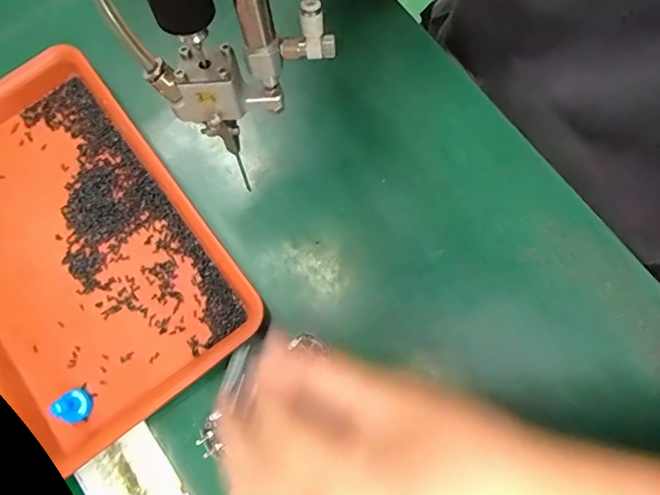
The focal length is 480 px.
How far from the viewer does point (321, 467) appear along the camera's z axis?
153 mm

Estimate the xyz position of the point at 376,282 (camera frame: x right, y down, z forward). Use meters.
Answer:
(0.030, 0.023, 0.310)

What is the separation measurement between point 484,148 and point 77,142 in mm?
272

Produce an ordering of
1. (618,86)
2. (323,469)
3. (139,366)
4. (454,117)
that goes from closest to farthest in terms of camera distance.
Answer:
(323,469), (618,86), (139,366), (454,117)

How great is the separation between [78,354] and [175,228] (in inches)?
3.78

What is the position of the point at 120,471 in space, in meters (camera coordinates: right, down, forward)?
(-0.122, 0.130, 0.277)

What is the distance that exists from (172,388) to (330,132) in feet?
0.632

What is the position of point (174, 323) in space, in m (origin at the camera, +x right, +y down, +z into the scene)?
(-0.096, 0.047, 0.294)

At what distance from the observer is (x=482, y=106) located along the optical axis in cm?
31.6

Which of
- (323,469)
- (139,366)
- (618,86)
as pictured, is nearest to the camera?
(323,469)

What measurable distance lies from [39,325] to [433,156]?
10.75 inches

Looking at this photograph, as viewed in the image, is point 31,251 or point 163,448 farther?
point 31,251

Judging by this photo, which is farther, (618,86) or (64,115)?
(64,115)

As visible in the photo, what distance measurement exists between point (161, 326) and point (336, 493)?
185 millimetres

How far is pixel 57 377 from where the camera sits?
0.288 metres

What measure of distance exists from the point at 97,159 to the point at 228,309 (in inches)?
5.42

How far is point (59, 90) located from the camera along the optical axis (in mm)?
330

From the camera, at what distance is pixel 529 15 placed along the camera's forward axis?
28.5 centimetres

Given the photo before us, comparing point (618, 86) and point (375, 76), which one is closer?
point (618, 86)

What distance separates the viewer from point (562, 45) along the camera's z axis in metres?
0.279

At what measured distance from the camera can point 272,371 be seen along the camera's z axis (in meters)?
0.202

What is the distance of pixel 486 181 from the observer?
12.25 inches

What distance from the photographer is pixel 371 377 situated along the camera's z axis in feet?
0.654
